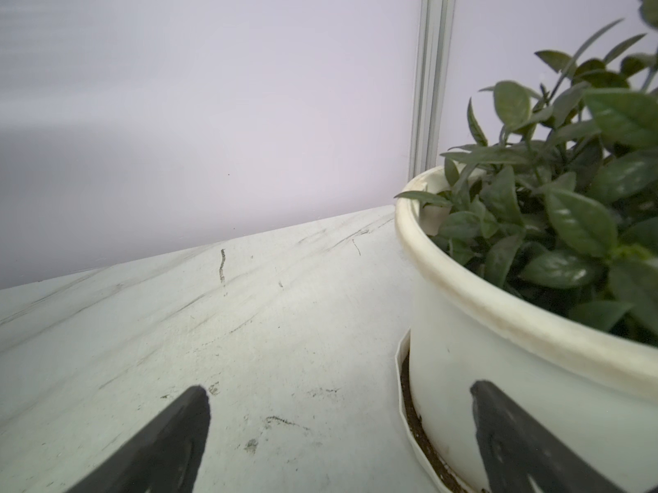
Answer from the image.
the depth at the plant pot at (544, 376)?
0.088 meters or so.
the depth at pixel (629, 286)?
0.079 meters or so.
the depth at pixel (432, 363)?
0.148 meters or so.
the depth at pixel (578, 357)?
0.073 meters or so.
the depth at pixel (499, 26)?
0.333 meters or so.
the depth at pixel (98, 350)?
0.265 meters or so.
